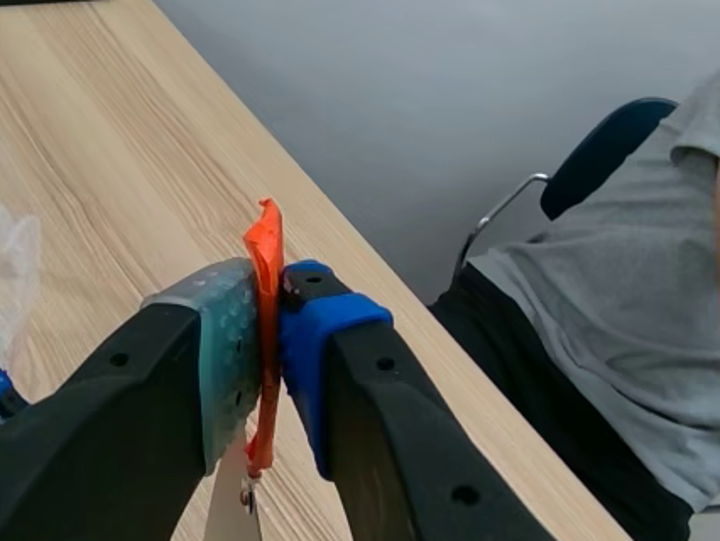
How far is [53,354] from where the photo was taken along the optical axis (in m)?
0.457

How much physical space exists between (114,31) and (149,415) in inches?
28.55

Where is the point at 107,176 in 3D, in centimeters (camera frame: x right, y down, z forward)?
(-22.3, -8.3, 57.6)

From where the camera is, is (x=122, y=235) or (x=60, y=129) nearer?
(x=122, y=235)

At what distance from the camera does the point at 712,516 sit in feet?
4.896

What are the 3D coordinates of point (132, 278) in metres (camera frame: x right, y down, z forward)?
(-0.181, 0.006, 0.519)

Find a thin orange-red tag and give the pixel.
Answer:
[266,251]

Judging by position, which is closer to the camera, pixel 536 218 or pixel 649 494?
pixel 649 494

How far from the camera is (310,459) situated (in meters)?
0.471

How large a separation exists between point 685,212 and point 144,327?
2.387 feet

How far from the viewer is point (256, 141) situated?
0.671m

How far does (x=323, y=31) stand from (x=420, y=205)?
34.0 cm

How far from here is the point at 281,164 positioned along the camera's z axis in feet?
2.169

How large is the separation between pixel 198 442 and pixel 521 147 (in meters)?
0.979

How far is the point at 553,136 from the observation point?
1000 mm

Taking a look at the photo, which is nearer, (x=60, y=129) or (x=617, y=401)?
(x=60, y=129)

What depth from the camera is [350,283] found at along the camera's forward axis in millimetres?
592

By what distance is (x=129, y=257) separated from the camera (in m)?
0.529
